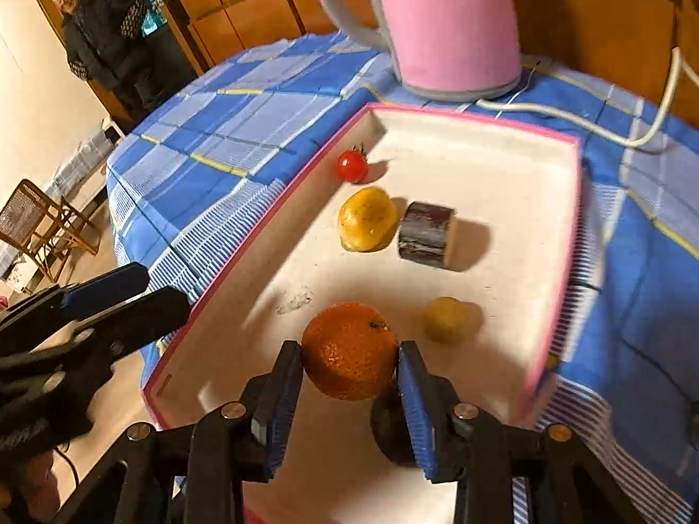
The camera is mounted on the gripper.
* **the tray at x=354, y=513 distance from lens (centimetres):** 12
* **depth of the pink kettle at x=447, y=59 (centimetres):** 25
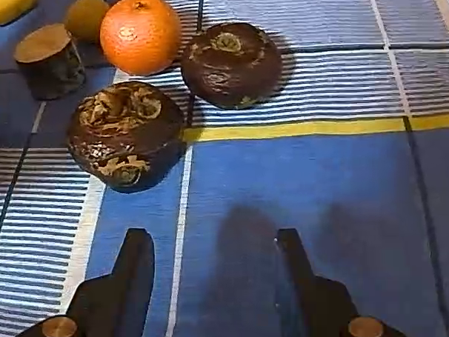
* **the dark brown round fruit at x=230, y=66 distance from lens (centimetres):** 19
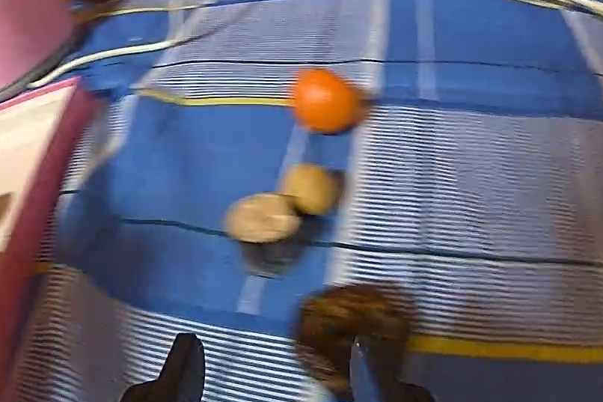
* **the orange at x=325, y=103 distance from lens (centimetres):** 25
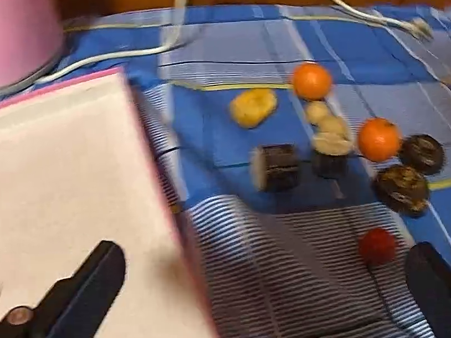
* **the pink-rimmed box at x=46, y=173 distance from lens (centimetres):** 24
